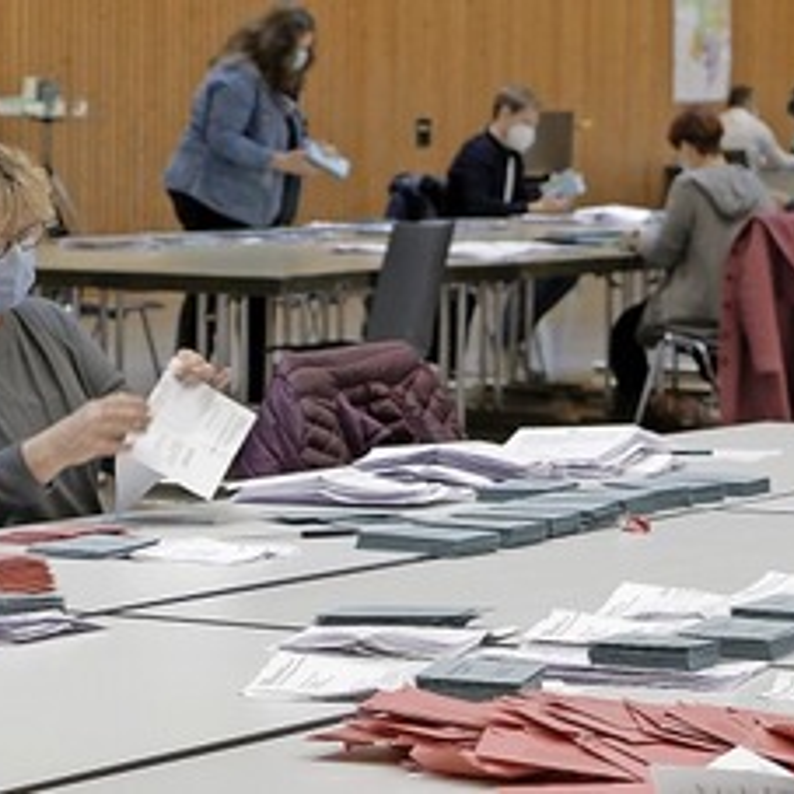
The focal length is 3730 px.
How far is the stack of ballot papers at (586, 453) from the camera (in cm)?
540.2
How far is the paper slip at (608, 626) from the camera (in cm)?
370.2
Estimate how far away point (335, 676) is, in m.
3.418
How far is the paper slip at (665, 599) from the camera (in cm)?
390.4
